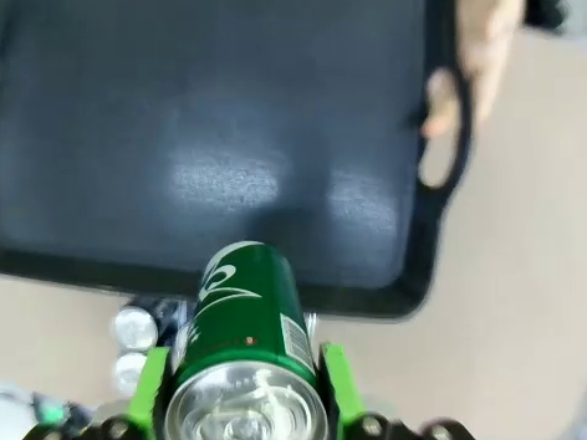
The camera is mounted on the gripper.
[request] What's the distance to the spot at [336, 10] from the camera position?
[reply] roughly 313 mm
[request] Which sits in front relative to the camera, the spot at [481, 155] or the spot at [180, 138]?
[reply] the spot at [180, 138]
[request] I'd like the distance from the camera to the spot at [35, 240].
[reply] roughly 346 mm
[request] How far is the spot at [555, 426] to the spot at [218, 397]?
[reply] roughly 731 mm
